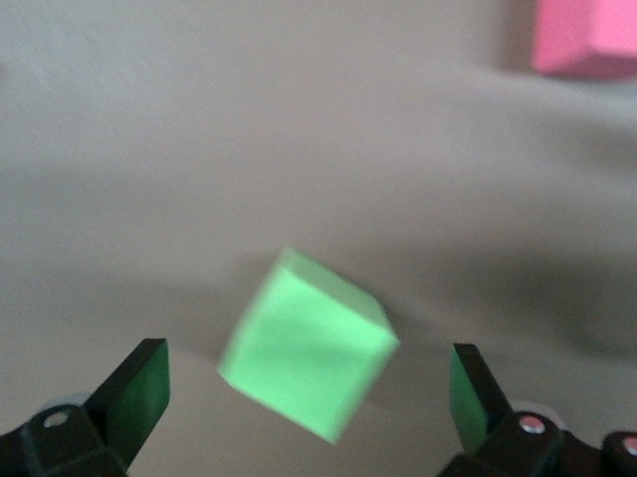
Query: Must the jaws be moved left so they line up with the pink block seen at (628, 0)?
Result: no
Query: find the forward offset of the pink block seen at (628, 0) from the fingertips along the gripper's axis
Roughly is fine. Say it as you would aloud.
Result: seventy-two millimetres
Query: Distance between end-effector fingertips and the green block seen at (313, 341)? Roughly is fine. Say it as you would aloud.
Result: fifty-eight millimetres
